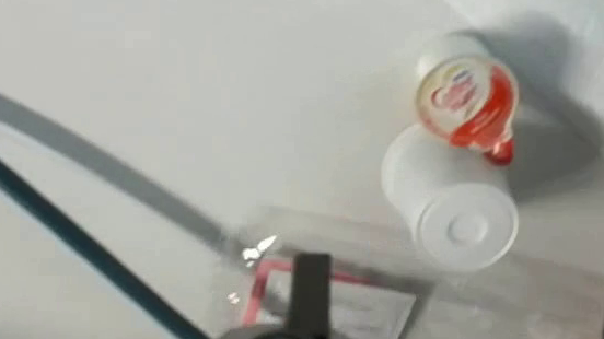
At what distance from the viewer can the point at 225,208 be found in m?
0.322

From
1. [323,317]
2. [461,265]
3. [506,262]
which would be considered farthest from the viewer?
[506,262]

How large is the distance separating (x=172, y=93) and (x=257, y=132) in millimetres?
35

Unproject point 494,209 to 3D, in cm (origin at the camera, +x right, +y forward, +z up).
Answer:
(6.6, 27.4, -1.4)

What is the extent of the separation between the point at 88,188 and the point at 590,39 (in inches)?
7.78

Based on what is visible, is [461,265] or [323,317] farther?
[461,265]

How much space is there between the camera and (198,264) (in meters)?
0.334

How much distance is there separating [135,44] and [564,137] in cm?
16.6

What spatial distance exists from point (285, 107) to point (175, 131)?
0.043 metres

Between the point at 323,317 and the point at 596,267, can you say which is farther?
the point at 596,267

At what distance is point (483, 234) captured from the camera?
0.279 meters

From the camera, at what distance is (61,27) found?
288 millimetres

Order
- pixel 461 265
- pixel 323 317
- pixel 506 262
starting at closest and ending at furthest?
1. pixel 323 317
2. pixel 461 265
3. pixel 506 262

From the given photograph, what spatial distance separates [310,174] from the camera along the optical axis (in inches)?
12.45

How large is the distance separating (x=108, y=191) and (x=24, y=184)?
3.4cm

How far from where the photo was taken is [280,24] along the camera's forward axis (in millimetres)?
290

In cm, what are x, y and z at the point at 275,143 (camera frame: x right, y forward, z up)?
(-1.0, 31.0, 1.0)

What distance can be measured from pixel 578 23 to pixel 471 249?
0.296 feet

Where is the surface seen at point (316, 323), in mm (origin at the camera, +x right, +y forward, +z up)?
(3, 133, -26)

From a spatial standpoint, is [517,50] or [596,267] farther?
[596,267]

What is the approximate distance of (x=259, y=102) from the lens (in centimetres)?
30.3

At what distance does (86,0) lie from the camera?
0.932ft

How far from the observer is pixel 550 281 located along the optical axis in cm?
34.4
